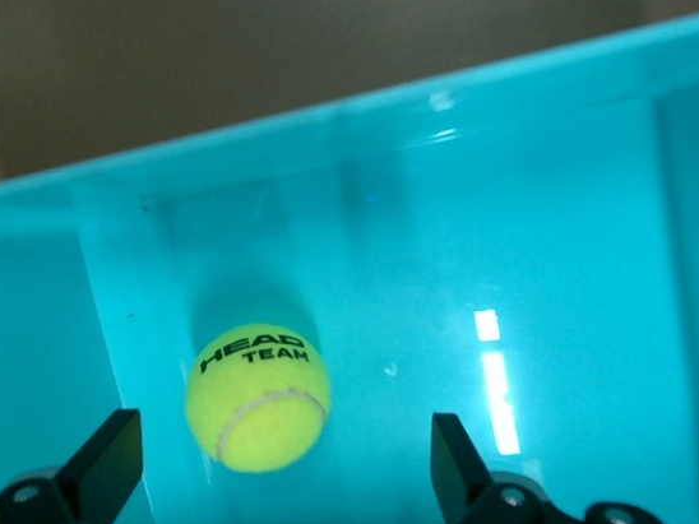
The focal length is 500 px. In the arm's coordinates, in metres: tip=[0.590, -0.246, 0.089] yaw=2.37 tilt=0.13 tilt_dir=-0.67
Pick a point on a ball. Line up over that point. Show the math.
Ball: at (259, 389)
Where the gripper would land: (308, 376)
Offset right in the image ≈ -0.019 m
Offset up in the image ≈ -0.003 m
Image right, in the arm's axes = (cos(yaw), sin(yaw)) = (cos(2.37), sin(2.37)) = (-0.717, 0.697)
Image up, in the arm's axes = (-sin(yaw), cos(yaw)) = (-0.697, -0.717)
Move = offset right × image right + offset up × image up = -0.019 × (-0.717, 0.697) + (-0.003) × (-0.697, -0.717) = (0.016, -0.011) m
New position = tip + move = (0.590, -0.246) + (0.016, -0.011) = (0.606, -0.257) m
Length of the move = √(0.016² + (-0.011)²) = 0.019 m
Lined up to begin with (within 0.02 m)? 0.019 < 0.02, so yes
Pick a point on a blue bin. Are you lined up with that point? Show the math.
Blue bin: at (494, 241)
Where the gripper would land: (308, 376)
Offset right in the image ≈ 0.081 m
Offset up in the image ≈ 0.051 m
Image right, in the arm's axes = (cos(yaw), sin(yaw)) = (cos(2.37), sin(2.37)) = (-0.717, 0.697)
Image up, in the arm's axes = (-sin(yaw), cos(yaw)) = (-0.697, -0.717)
Move = offset right × image right + offset up × image up = 0.081 × (-0.717, 0.697) + 0.051 × (-0.697, -0.717) = (-0.094, 0.020) m
New position = tip + move = (0.590, -0.246) + (-0.094, 0.020) = (0.496, -0.226) m
Length of the move = √((-0.094)² + 0.020²) = 0.096 m
Lined up (within 0.02 m)? 0.096 ≥ 0.02, so no
